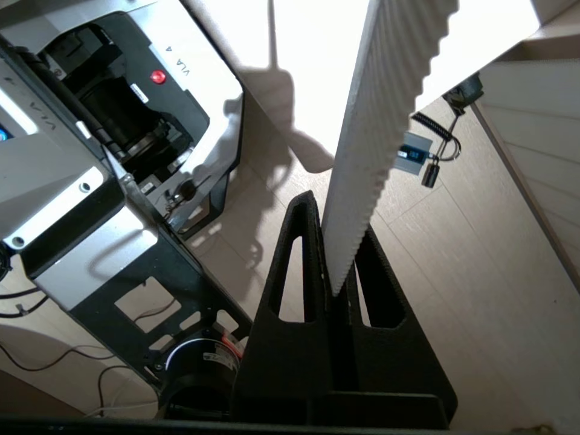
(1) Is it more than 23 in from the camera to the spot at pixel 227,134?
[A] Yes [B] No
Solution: [A] Yes
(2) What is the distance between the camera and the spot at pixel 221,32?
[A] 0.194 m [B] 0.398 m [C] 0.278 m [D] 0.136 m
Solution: [C] 0.278 m
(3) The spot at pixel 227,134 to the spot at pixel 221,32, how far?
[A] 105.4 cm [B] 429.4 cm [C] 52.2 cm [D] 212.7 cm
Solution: [C] 52.2 cm
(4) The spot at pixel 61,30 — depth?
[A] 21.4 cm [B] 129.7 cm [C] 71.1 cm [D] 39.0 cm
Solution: [C] 71.1 cm
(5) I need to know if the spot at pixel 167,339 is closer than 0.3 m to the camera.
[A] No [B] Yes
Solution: [A] No
